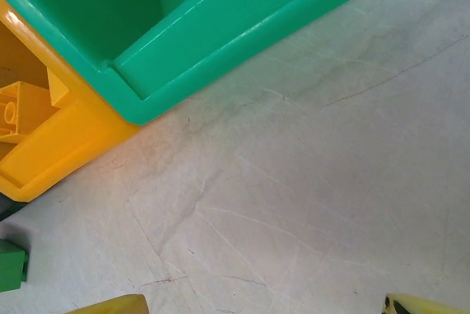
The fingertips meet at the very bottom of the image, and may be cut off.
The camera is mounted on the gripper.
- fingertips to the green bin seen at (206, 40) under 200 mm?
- yes
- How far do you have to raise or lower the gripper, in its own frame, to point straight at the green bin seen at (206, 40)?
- up: 69 mm
